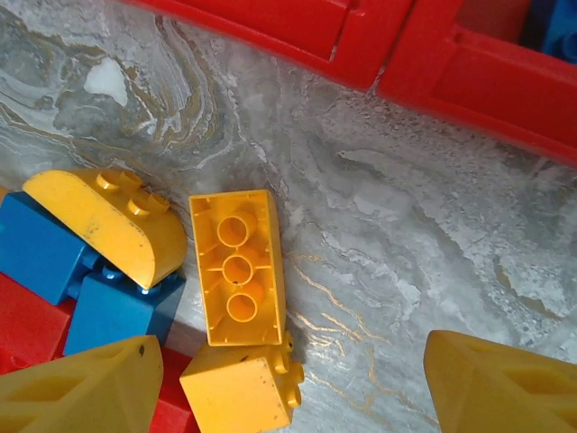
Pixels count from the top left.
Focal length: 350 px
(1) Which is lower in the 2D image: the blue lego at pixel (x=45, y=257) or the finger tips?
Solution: the finger tips
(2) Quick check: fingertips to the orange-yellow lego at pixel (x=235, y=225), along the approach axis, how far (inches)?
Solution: approximately 2.4 in
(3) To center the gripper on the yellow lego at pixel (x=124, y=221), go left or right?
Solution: left
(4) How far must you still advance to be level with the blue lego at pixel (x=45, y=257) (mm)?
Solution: approximately 51 mm
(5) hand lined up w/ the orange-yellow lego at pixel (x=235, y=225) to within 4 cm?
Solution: yep
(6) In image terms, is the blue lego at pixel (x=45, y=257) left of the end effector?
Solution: yep
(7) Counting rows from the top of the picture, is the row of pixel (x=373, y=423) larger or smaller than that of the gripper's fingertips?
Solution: larger
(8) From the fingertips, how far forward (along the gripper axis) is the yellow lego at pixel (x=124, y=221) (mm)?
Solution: approximately 51 mm
